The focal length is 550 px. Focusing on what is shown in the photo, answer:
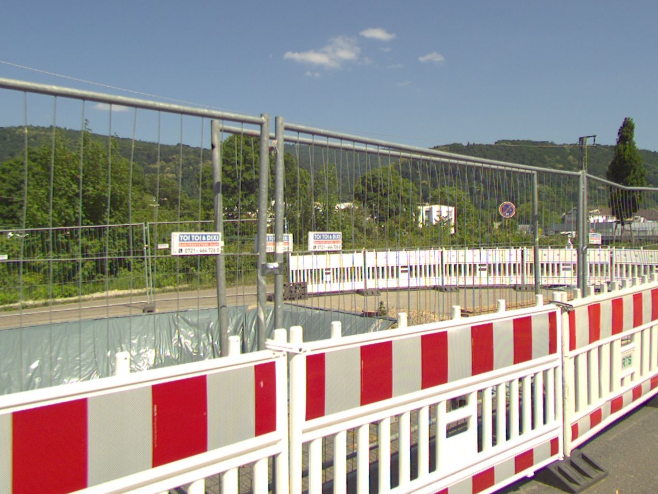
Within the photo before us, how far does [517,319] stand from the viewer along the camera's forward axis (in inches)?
382

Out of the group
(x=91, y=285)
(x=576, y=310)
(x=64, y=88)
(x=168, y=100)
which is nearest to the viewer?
(x=64, y=88)

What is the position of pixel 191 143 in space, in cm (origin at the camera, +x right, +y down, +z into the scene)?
(-56, -41, 221)

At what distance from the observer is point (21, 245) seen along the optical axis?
1704 cm

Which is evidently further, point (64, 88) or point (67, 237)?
point (67, 237)

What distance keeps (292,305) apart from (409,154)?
911cm

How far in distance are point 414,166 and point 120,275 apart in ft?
54.3

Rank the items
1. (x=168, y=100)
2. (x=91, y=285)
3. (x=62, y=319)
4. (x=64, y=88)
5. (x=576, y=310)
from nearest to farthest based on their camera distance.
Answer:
1. (x=64, y=88)
2. (x=168, y=100)
3. (x=576, y=310)
4. (x=62, y=319)
5. (x=91, y=285)

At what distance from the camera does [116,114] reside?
2.05 metres

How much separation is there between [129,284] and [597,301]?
511 inches

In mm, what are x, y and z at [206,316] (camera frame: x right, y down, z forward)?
(-2700, 1452, 12157)

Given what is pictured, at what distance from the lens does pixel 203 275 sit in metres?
17.5

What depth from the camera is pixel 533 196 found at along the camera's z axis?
4994mm

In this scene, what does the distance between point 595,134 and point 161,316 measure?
4509 centimetres

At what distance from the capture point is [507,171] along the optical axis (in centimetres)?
415

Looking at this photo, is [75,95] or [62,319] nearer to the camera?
[75,95]

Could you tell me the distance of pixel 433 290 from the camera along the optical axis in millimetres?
14609

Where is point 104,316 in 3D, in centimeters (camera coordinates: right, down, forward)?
(-502, 148, 1220)

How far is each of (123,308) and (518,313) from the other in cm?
897

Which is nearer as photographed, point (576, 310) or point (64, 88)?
point (64, 88)

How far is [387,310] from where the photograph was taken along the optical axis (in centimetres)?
1053

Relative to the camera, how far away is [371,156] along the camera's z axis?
3.05m

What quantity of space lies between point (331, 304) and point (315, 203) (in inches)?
334
